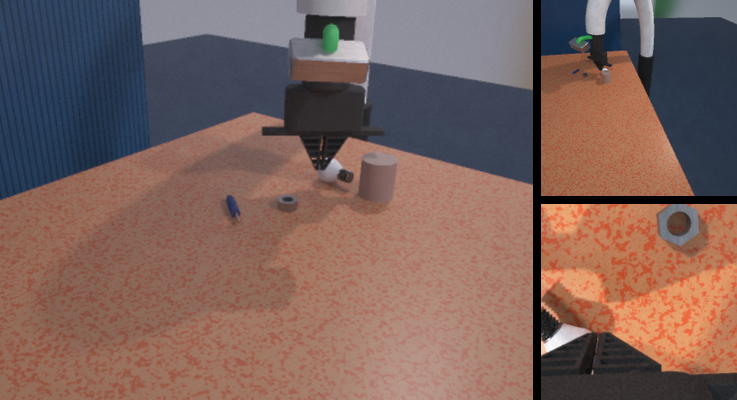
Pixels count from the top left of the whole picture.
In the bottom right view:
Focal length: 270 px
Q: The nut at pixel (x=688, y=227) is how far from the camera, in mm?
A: Estimated at 134 mm.
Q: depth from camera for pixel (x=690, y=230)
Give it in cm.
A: Depth: 13.2 cm.
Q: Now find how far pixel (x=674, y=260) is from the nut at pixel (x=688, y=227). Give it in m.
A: Estimated: 0.021 m.
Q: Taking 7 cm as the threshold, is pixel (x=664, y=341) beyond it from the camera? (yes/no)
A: Yes
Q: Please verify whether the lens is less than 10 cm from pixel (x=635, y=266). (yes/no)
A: No
